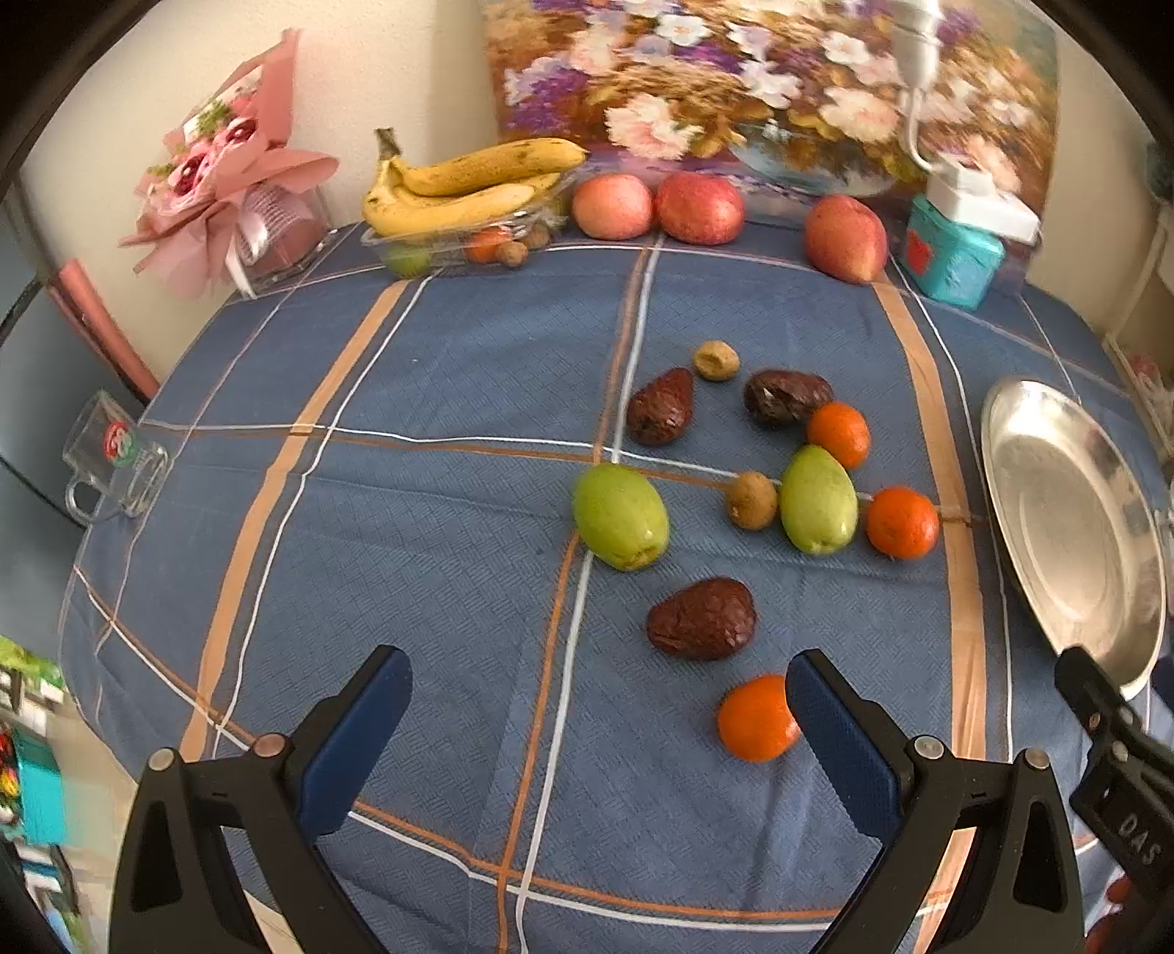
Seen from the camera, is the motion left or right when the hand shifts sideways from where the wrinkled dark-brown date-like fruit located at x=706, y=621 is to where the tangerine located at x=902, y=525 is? right
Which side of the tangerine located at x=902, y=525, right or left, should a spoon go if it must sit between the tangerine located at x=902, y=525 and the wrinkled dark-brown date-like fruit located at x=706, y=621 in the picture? left
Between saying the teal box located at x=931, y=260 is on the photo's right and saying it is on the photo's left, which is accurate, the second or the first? the first
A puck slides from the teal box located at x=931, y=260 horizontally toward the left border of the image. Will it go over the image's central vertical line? yes
